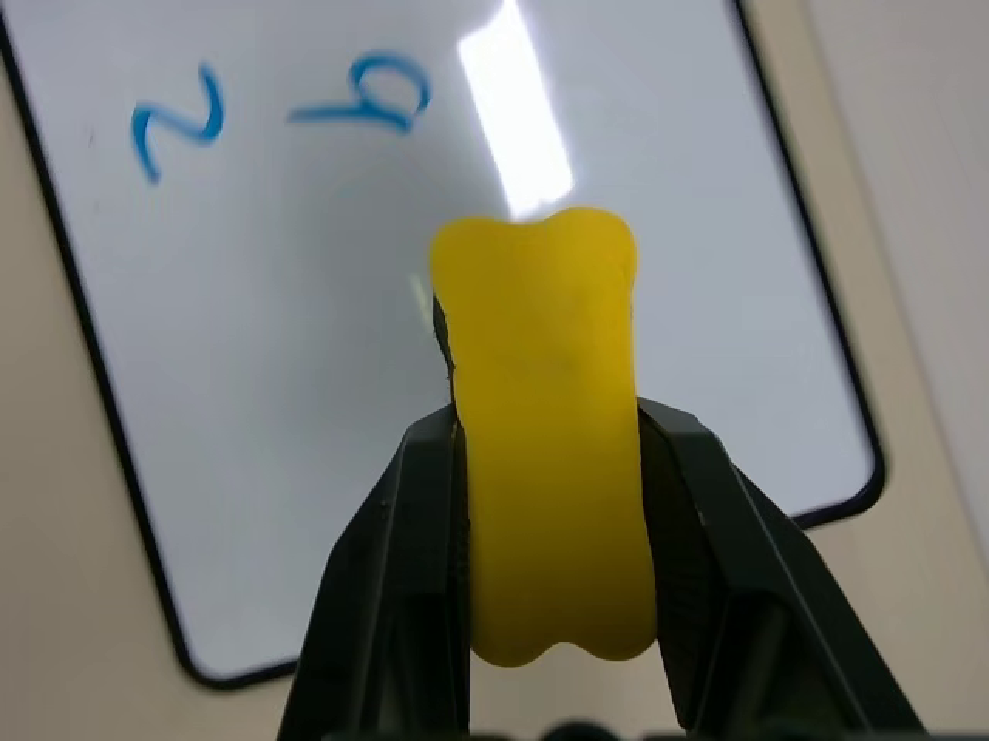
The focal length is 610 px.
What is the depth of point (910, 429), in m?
0.199
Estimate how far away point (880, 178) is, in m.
0.199
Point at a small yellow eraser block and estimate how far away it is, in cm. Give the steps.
Position in the image: (533, 297)
Opposite edges: (531, 224), (558, 641)
Size in pixels = sqrt((558 - 531)^2 + (641 - 224)^2) = 418 px
Actual size ≈ 5.6 cm
Distance from the camera = focal length * actual size / size in pixels = 610 * 5.6 / 418 = 8.2 cm
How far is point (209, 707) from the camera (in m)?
0.185
